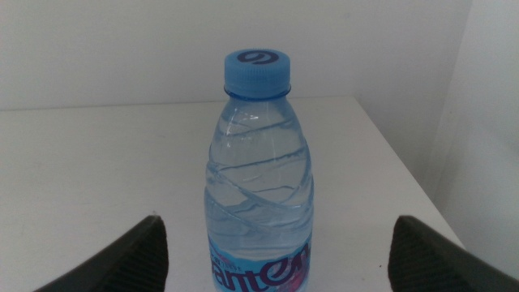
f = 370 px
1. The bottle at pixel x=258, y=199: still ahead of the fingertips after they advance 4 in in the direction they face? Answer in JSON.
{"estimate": false}
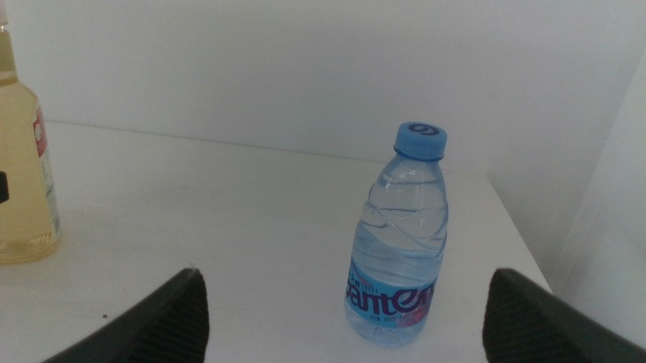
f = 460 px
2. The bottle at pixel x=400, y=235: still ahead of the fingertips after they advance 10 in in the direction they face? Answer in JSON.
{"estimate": false}
